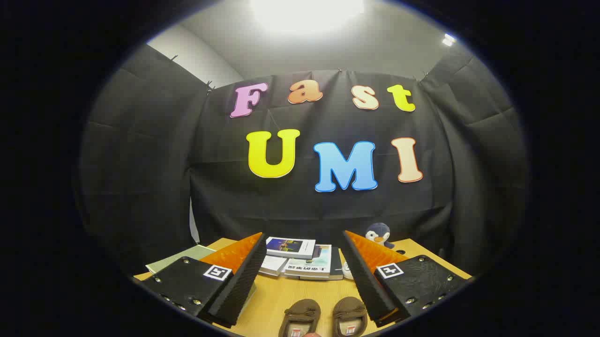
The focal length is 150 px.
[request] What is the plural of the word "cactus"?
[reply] Cacti or cactuses
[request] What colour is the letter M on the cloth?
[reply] The letter M is blue.
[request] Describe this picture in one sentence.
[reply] A fisheye view shows a two-fingered gripper over a wooden table with books, a pair of shoes and a penguin toy, in front of a dark cloth with colourful letters on it.
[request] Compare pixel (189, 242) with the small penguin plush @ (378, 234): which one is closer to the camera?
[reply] the small penguin plush @ (378, 234)
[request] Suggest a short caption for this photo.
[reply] A gripper reaches toward a pair of shoes beneath bright letters spelling "Fast UMI".
